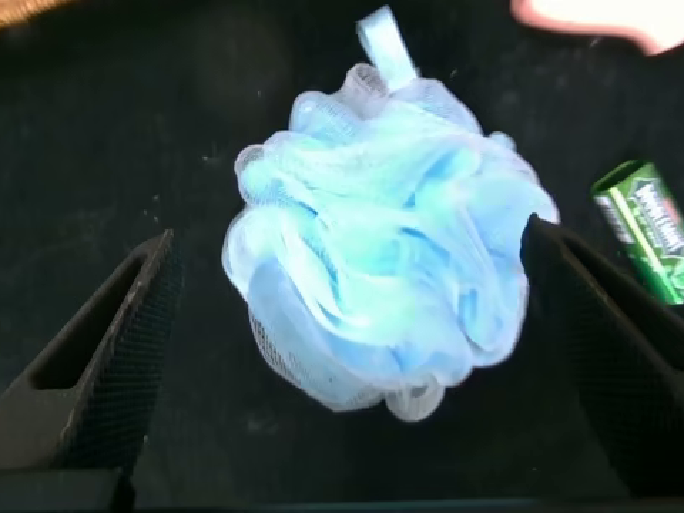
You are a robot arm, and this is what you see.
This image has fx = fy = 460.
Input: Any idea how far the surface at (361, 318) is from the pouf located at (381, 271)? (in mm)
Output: About 18 mm, straight-line.
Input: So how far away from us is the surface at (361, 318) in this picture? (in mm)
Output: I'd say 163 mm.
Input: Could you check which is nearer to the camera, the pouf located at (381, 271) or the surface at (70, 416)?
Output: The closer one is the surface at (70, 416).
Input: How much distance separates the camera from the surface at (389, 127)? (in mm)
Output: Estimated at 166 mm.
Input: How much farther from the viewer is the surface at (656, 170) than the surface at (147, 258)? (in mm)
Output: Around 163 mm, I think.
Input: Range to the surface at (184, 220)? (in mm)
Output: Approximately 244 mm.
